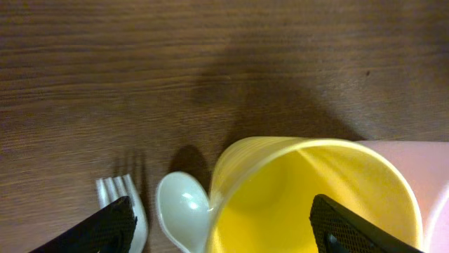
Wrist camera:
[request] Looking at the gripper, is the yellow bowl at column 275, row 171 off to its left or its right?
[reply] That's right.
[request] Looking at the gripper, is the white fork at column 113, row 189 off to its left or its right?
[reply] That's left.
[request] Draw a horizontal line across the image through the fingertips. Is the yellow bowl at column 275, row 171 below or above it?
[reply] The yellow bowl at column 275, row 171 appears above the fingertips in the image.
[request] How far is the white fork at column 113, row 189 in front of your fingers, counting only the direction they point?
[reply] 4.2 centimetres along the approach axis.
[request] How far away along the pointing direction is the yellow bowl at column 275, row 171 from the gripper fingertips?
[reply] The yellow bowl at column 275, row 171 is 5.5 centimetres ahead.
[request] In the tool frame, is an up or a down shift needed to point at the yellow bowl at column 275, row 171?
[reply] Shift down.
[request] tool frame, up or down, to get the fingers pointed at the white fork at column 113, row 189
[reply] The gripper should go down.
